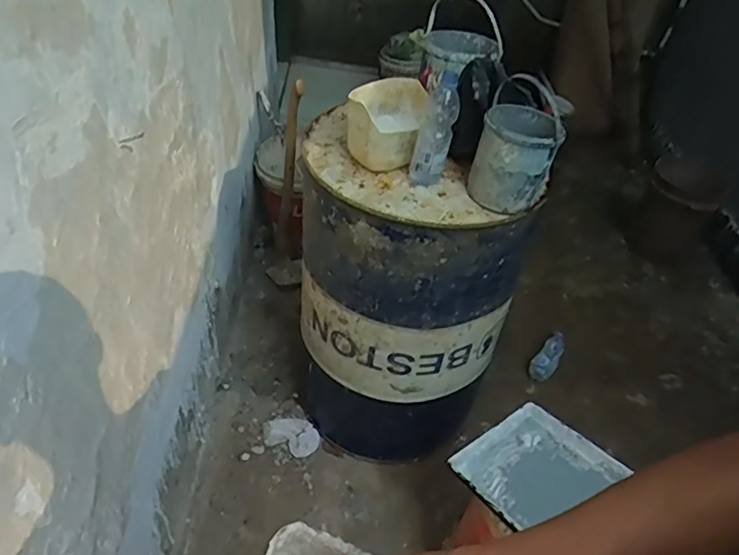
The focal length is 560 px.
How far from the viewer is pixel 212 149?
165.4cm

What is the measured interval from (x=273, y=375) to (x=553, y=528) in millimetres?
1697

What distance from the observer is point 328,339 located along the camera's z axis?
148.0cm

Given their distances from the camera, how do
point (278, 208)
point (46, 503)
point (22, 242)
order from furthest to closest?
1. point (278, 208)
2. point (46, 503)
3. point (22, 242)

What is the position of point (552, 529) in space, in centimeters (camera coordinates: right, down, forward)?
(12.2, 16.8, 37.2)

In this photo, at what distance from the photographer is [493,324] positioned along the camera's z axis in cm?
143.4

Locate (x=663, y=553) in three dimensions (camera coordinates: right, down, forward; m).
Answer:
(0.189, 0.178, 0.359)

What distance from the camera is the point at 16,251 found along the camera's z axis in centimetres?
65.1

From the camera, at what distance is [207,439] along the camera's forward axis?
5.397 feet

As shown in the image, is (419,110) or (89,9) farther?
(419,110)

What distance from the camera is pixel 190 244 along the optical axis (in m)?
1.415

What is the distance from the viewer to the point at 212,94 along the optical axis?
1622mm

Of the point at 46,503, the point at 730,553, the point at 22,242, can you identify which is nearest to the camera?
the point at 730,553

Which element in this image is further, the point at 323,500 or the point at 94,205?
the point at 323,500

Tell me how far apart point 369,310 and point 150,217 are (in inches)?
20.47

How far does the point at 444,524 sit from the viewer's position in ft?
5.335

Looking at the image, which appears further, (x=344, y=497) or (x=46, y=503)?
(x=344, y=497)

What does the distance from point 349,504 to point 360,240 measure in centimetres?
88.1

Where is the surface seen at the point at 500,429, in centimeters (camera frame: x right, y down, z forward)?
(30.5, 35.6, 130.6)

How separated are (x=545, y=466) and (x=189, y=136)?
44.95 inches

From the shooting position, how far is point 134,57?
0.999 metres

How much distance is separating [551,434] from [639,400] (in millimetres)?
1039

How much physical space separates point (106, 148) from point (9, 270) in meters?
0.317
